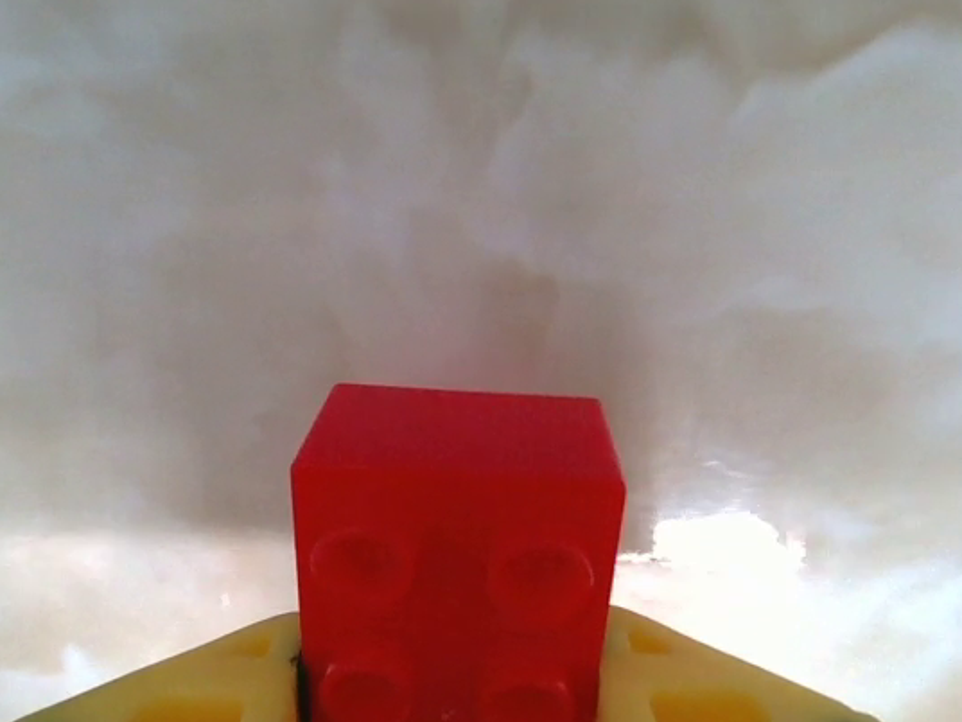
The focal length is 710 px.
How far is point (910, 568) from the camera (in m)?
0.105
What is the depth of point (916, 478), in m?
0.101
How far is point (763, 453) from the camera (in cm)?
10.1
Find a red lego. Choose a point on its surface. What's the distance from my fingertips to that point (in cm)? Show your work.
Where the fingertips would meet: pixel (446, 651), depth ≈ 9.3 cm
Red lego: pixel (460, 512), depth ≈ 7.0 cm
Forward = object depth − fingertip depth = 7.0 − 9.3 = -2.3 cm
Right of the fingertips ≈ 0.1 cm
Down from the fingertips ≈ -2.3 cm
Straight-line distance = √(forward² + right² + down²) = √((-2.3)² + 0.1² + (-2.3)²) = 3.3 cm
